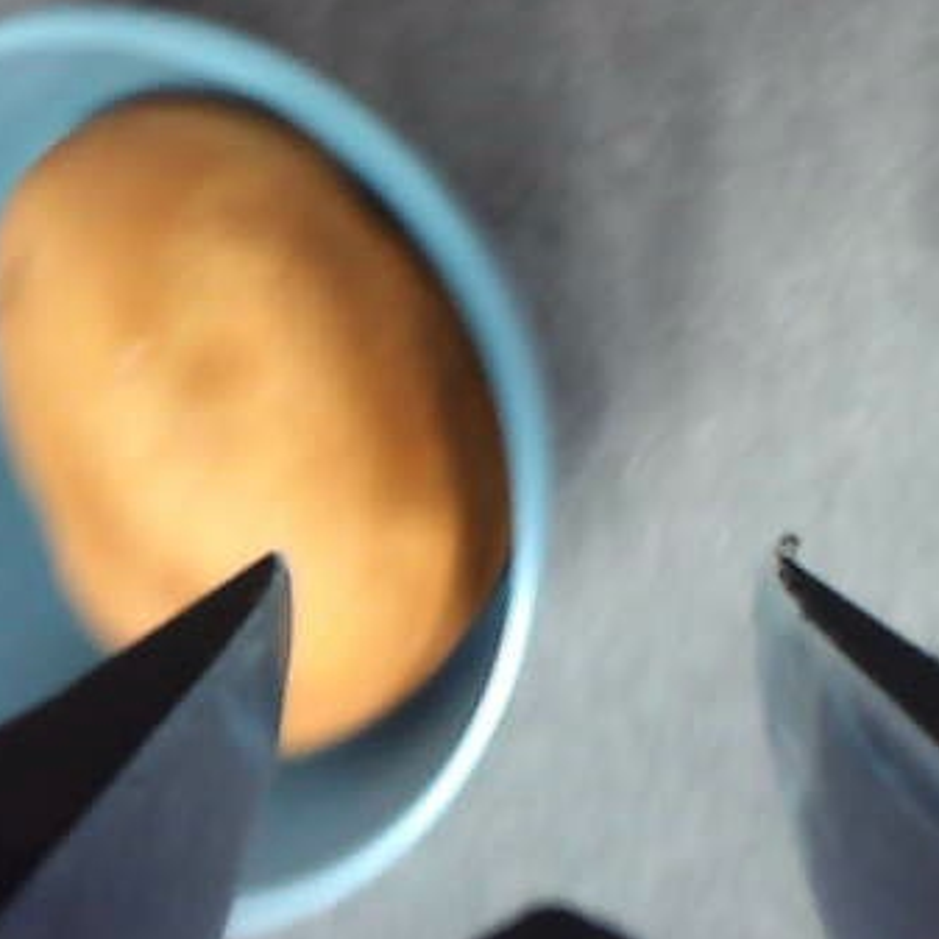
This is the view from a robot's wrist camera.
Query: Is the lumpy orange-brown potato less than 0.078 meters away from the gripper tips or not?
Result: yep
